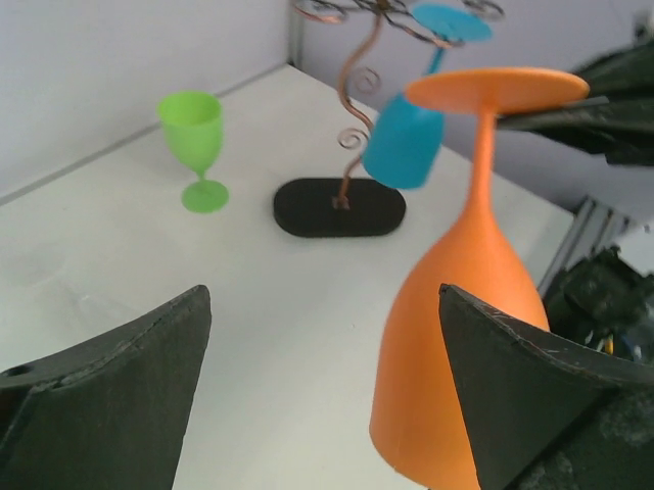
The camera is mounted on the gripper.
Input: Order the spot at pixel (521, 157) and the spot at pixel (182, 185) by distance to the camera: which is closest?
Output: the spot at pixel (182, 185)
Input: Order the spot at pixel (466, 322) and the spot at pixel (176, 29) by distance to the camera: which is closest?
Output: the spot at pixel (466, 322)
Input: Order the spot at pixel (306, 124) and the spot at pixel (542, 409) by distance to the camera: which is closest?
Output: the spot at pixel (542, 409)
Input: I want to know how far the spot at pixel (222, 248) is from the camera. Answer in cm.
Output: around 59.3 cm
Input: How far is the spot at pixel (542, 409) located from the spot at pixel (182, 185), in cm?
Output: around 67.1 cm
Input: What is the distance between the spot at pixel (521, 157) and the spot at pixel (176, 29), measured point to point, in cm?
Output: around 69.1 cm
